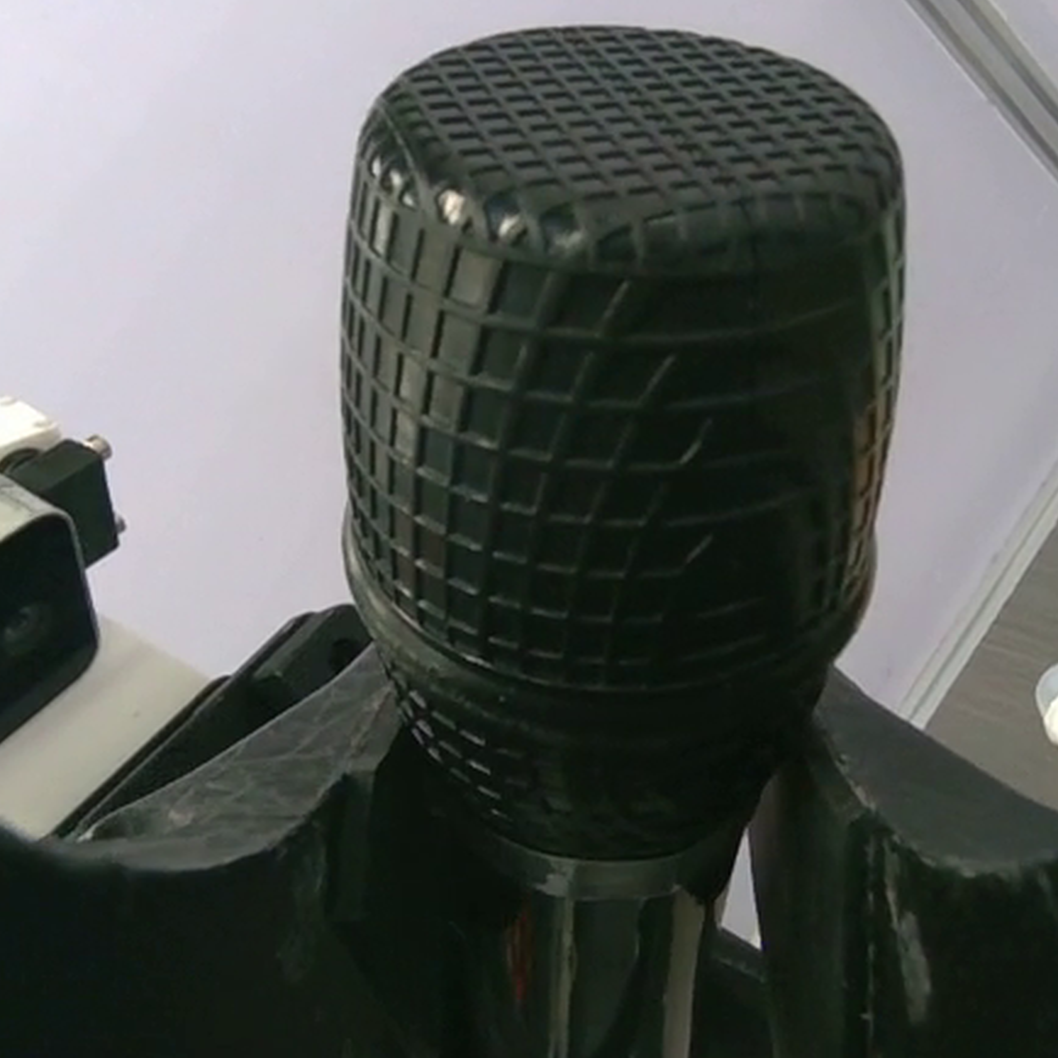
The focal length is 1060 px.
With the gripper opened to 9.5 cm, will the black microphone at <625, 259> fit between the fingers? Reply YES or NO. YES.
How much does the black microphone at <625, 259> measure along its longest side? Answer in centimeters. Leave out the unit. 7.5
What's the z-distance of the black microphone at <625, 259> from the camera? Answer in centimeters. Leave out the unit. 6.9
